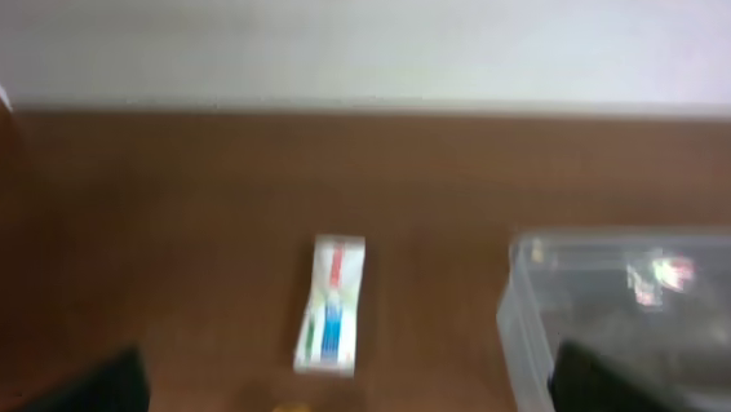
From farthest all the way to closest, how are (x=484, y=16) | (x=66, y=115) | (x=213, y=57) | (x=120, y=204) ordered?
(x=66, y=115) → (x=213, y=57) → (x=484, y=16) → (x=120, y=204)

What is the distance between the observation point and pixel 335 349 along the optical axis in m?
0.35

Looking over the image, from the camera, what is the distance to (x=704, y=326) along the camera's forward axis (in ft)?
1.31

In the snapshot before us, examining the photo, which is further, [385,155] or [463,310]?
[385,155]

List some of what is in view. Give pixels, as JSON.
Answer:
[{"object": "container", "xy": [523, 322]}]

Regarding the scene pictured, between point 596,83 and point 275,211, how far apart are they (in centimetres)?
47.2

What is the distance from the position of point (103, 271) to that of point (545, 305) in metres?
0.45

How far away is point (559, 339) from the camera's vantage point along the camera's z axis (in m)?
0.39

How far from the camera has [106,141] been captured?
0.57 metres

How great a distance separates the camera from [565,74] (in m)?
0.58

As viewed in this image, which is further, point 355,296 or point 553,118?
point 553,118

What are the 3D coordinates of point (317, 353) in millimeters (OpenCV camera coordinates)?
(-40, 122, 344)

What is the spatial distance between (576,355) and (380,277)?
347mm

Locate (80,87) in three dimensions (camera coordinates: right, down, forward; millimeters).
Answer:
(-421, -175, 607)

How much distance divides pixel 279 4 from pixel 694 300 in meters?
0.56

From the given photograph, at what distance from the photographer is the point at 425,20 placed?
1.735ft

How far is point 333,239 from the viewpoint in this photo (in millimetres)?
461

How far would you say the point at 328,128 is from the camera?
59.3 cm
